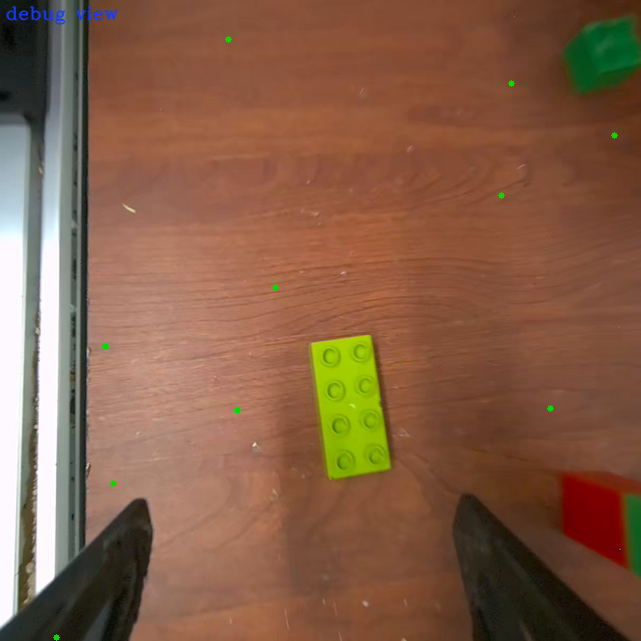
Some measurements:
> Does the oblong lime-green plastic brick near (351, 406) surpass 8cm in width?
no
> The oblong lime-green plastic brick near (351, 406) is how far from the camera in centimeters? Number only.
19.4
